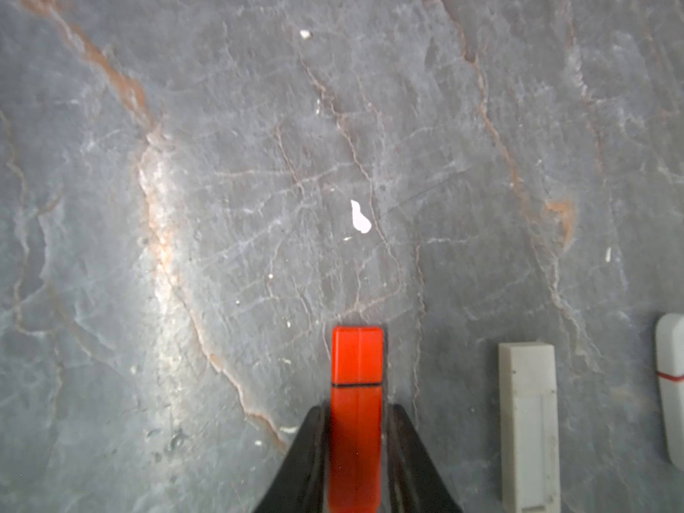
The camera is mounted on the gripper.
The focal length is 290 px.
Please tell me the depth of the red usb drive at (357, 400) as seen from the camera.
Roughly 91 mm from the viewpoint.

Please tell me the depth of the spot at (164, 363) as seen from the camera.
Roughly 95 mm from the viewpoint.

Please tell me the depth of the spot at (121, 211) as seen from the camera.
Roughly 96 mm from the viewpoint.

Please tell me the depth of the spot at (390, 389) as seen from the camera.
Roughly 101 mm from the viewpoint.

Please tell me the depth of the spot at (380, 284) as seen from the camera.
Roughly 103 mm from the viewpoint.

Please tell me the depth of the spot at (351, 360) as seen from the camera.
Roughly 91 mm from the viewpoint.

